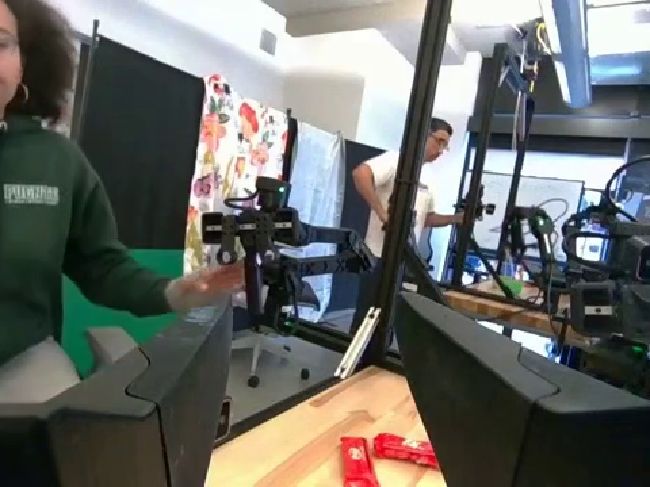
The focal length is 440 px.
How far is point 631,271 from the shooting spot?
1.808 ft

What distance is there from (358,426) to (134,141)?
2116 mm

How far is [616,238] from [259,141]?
107.63 inches

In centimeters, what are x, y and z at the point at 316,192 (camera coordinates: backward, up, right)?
(-356.3, 40.9, -8.0)

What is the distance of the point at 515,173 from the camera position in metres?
2.49

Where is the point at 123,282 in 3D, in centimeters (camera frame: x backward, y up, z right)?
(-69.3, -6.3, -33.0)

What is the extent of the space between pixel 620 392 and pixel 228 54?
146.12 inches

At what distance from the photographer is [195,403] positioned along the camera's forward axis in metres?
0.07

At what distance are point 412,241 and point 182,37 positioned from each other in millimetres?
2869

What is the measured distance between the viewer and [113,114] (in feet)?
6.92

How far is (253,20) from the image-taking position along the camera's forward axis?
3547 mm

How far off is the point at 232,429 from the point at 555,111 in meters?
4.07

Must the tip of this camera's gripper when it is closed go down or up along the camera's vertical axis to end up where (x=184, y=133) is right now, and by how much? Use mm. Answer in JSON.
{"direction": "up", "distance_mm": 672}

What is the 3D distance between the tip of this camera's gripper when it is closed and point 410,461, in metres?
0.49

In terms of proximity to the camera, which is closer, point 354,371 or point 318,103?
point 354,371

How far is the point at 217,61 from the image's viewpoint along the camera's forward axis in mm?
3289

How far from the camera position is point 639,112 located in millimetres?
3628

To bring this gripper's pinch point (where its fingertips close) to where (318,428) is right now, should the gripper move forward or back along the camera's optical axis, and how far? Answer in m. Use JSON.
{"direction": "forward", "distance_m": 0.451}

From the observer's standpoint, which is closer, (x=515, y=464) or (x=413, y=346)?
(x=515, y=464)

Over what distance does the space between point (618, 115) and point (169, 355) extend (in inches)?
173.53

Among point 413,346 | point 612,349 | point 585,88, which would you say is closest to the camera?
point 413,346

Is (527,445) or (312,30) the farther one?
(312,30)

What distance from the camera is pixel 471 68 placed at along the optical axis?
3.68 metres

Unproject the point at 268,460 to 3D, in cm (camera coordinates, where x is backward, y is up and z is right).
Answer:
(-46.9, -23.4, -6.1)

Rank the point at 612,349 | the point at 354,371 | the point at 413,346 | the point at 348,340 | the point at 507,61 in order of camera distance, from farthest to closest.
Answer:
the point at 507,61 > the point at 348,340 > the point at 354,371 > the point at 612,349 > the point at 413,346

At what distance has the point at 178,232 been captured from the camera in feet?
8.64

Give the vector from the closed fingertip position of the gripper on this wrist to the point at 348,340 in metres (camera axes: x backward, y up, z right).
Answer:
(-0.801, -0.179, 0.046)
